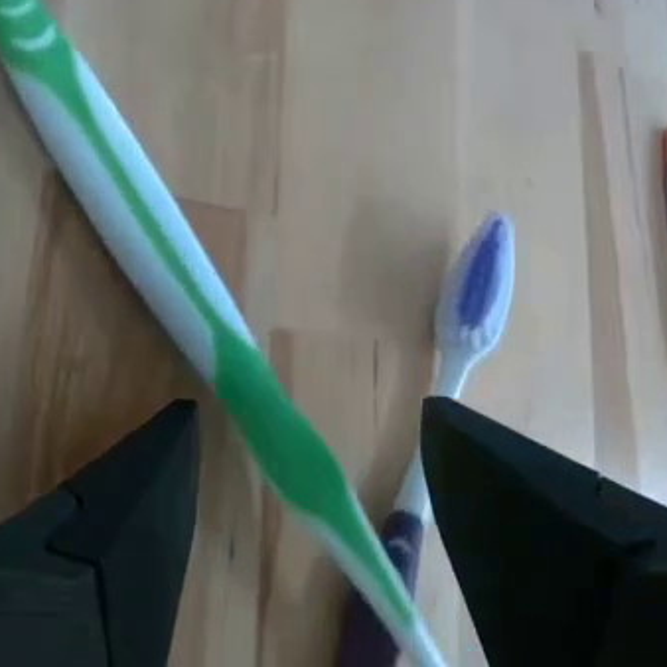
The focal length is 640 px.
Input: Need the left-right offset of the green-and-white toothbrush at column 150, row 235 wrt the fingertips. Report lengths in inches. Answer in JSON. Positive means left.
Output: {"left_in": 1.1}
